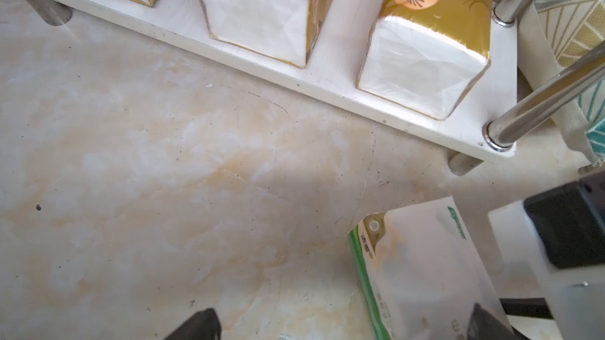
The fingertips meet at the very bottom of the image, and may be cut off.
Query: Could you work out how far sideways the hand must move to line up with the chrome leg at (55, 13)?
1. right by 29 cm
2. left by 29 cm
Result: 2
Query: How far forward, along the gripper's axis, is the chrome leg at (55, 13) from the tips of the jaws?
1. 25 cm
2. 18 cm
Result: 1
